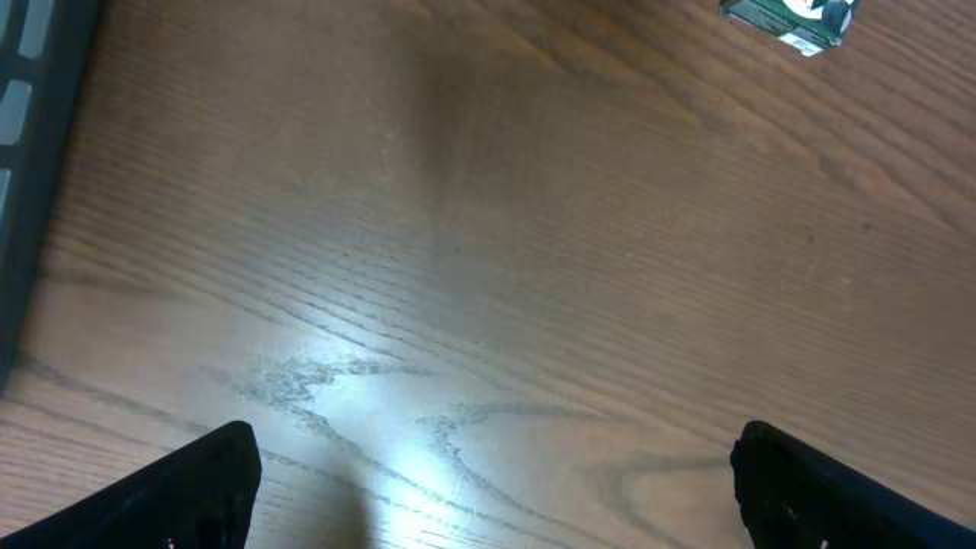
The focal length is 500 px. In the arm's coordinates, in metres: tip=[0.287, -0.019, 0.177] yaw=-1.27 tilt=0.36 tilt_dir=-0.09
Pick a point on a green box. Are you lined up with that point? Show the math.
Green box: pixel (809, 23)
Going straight down, the gripper lands at: (441, 295)
Error right in the picture ≈ 0.190 m
Error up in the picture ≈ 0.147 m
Picture right, in the arm's axes = (cos(yaw), sin(yaw)) = (cos(-1.27), sin(-1.27)) = (0.296, -0.955)
Picture up, in the arm's axes = (-sin(yaw), cos(yaw)) = (0.955, 0.296)
Move = error right * picture right + error up * picture up = 0.190 * (0.296, -0.955) + 0.147 * (0.955, 0.296) = (0.197, -0.138) m
Target = tip + move = (0.287, -0.019) + (0.197, -0.138) = (0.484, -0.157) m
Length of the move = sqrt(0.197^2 + (-0.138)^2) = 0.241 m
Lined up (within 0.02 m)? 0.241 >= 0.02, so no
